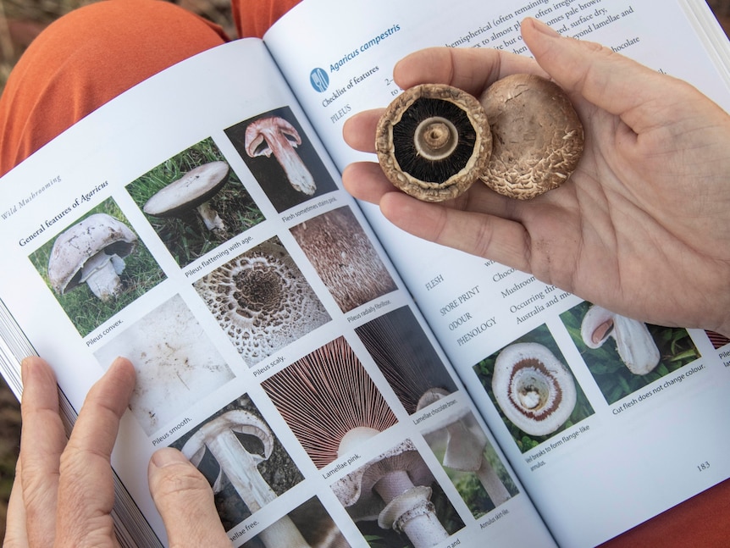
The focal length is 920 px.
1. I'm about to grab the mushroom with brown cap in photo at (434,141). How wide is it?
Side to side, the width of the mushroom with brown cap in photo at (434,141) is about 4.4 cm.
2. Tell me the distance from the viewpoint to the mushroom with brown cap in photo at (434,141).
The camera depth at the mushroom with brown cap in photo at (434,141) is 34.7 cm.
